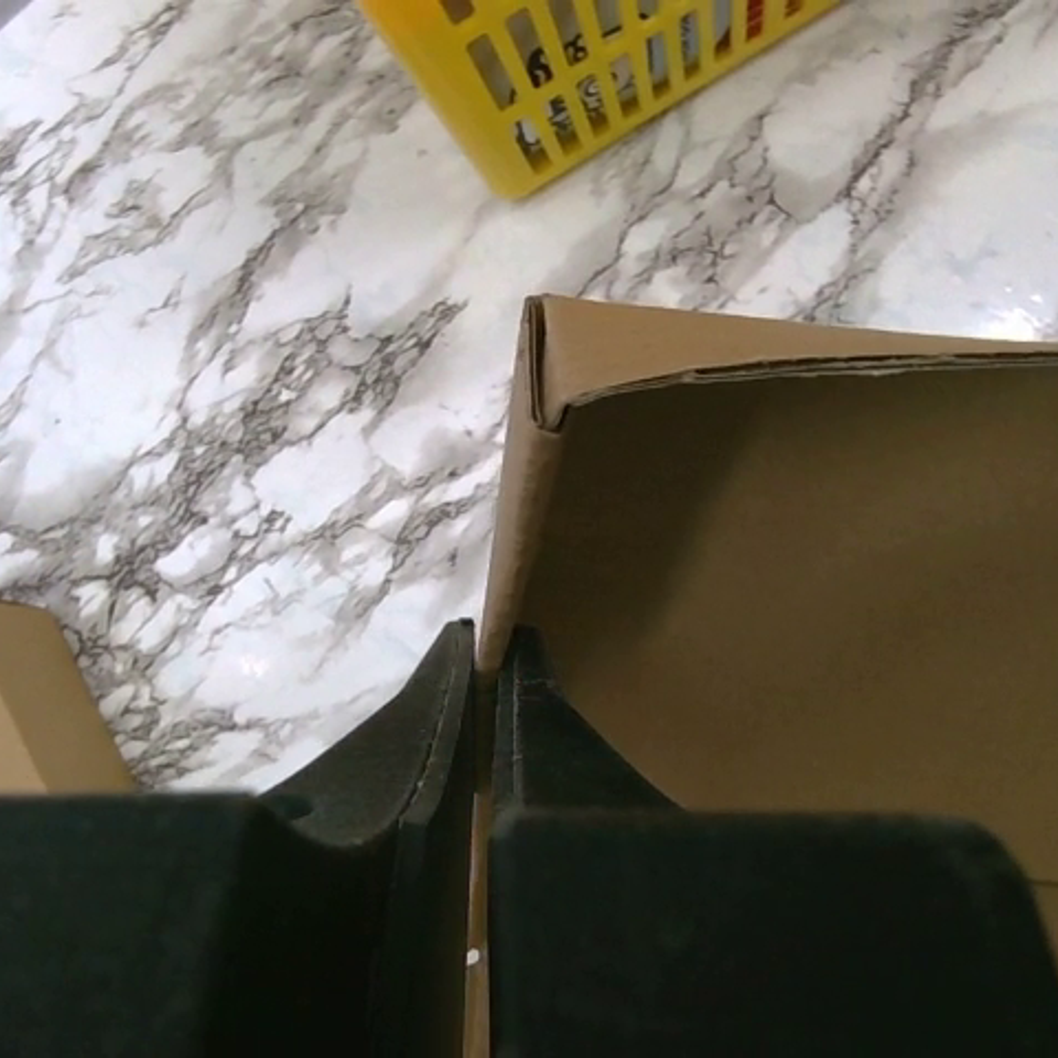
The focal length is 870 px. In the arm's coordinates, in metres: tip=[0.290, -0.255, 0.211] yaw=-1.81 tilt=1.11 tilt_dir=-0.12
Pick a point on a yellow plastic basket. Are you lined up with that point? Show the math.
Yellow plastic basket: pixel (510, 71)
Spot straight below the gripper: (631, 695)
Gap right in the picture ~ -0.024 m
Gap up in the picture ~ 0.208 m
Picture right, in the arm's axes = (cos(yaw), sin(yaw)) = (cos(-1.81), sin(-1.81)) = (-0.237, -0.972)
Picture up, in the arm's axes = (-sin(yaw), cos(yaw)) = (0.972, -0.237)
Move = gap right * picture right + gap up * picture up = -0.024 * (-0.237, -0.972) + 0.208 * (0.972, -0.237) = (0.208, -0.026) m
New position = tip + move = (0.290, -0.255) + (0.208, -0.026) = (0.498, -0.281) m
Distance to move = sqrt(0.208**2 + (-0.026)**2) = 0.210 m
Lined up (within 0.02 m)? 0.210 >= 0.02, so no
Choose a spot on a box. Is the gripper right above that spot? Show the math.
Box: pixel (867, 571)
Spot straight below the gripper: (631, 695)
Gap right in the picture ~ 0.066 m
Gap up in the picture ~ 0.015 m
Picture right, in the arm's axes = (cos(yaw), sin(yaw)) = (cos(-1.81), sin(-1.81)) = (-0.237, -0.972)
Picture up, in the arm's axes = (-sin(yaw), cos(yaw)) = (0.972, -0.237)
Move = gap right * picture right + gap up * picture up = 0.066 * (-0.237, -0.972) + 0.015 * (0.972, -0.237) = (-0.001, -0.068) m
New position = tip + move = (0.290, -0.255) + (-0.001, -0.068) = (0.289, -0.323) m
Distance to move = sqrt((-0.001)**2 + (-0.068)**2) = 0.068 m
Lined up (within 0.02 m)? 0.068 >= 0.02, so no
